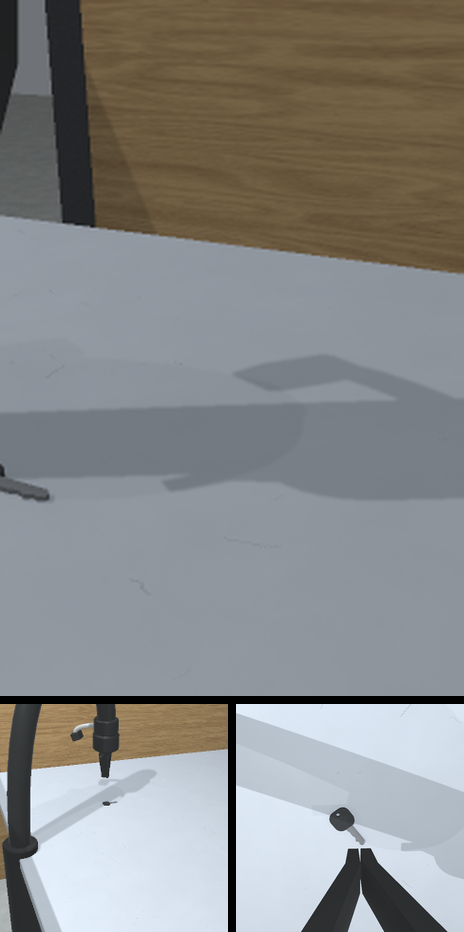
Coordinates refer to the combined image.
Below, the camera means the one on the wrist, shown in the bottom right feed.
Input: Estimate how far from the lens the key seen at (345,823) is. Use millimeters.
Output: 227
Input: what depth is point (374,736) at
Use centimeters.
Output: 19.6
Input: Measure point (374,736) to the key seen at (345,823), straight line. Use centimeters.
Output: 8.9
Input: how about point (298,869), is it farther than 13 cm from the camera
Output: Yes
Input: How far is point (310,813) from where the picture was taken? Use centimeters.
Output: 22.2
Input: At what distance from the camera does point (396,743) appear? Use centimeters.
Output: 20.0
